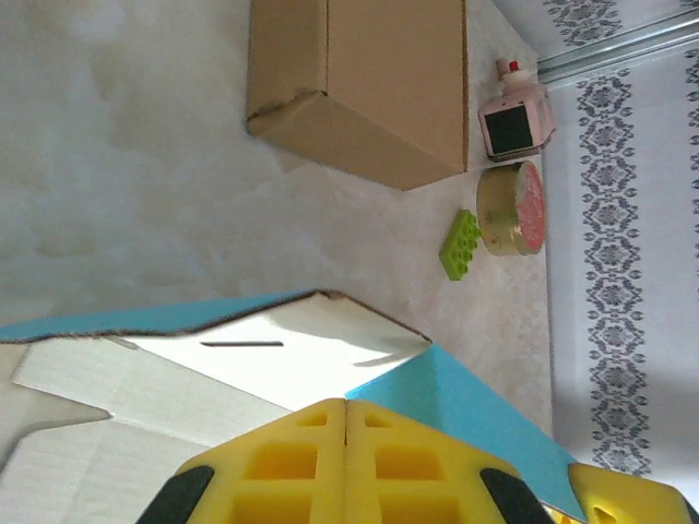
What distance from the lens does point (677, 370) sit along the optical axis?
57.3 centimetres

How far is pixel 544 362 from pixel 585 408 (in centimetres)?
13.0

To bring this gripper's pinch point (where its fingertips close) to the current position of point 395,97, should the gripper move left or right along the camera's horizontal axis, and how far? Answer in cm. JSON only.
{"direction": "right", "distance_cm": 2.8}

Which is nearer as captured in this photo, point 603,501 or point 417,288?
point 603,501

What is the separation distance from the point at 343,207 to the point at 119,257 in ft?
0.463

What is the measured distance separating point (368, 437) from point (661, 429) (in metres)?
0.696

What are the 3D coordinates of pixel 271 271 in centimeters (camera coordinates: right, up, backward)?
(-3.7, -0.3, -22.6)

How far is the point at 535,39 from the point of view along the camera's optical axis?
610mm

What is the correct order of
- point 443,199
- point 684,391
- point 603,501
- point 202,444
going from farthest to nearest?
point 684,391 → point 443,199 → point 202,444 → point 603,501

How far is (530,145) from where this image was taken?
0.428 meters

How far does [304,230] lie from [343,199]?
0.137 feet

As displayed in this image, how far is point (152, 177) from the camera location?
0.179m

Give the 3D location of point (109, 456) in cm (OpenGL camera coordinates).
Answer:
(-8.8, -7.3, -16.1)

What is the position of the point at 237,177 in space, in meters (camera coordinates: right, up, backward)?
(-0.052, 0.044, -0.212)

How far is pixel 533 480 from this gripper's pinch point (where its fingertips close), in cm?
7.5

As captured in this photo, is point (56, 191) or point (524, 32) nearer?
point (56, 191)

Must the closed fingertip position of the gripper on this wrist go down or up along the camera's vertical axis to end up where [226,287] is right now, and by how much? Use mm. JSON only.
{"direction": "up", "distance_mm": 24}

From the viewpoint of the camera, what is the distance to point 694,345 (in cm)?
56.3

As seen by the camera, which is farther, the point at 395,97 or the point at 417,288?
the point at 417,288

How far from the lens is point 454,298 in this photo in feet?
1.272

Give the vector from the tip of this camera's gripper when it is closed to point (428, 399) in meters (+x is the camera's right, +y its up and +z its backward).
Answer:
(0.020, 0.002, -0.009)

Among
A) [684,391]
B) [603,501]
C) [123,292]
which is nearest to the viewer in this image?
[603,501]

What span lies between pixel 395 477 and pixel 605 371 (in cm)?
68.2

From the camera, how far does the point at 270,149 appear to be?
0.752ft

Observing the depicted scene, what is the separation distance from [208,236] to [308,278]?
6.8cm

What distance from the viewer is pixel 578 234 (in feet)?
2.160

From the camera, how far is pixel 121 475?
0.164 meters
